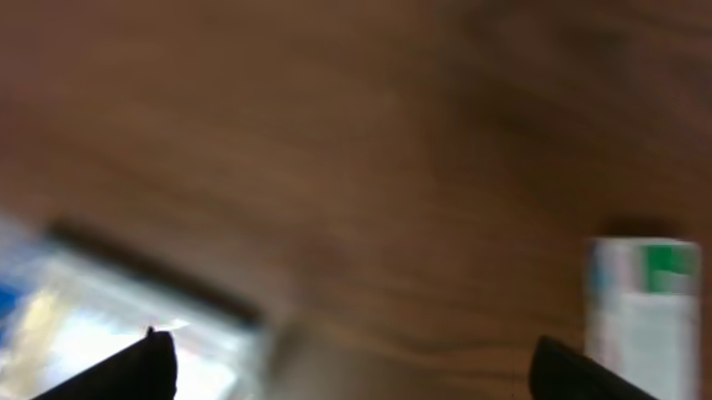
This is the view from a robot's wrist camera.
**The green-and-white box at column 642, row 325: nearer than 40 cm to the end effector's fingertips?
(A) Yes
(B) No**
(A)

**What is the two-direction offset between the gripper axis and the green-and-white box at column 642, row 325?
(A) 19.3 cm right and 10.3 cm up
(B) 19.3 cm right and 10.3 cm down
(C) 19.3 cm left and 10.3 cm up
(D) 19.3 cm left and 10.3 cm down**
(B)

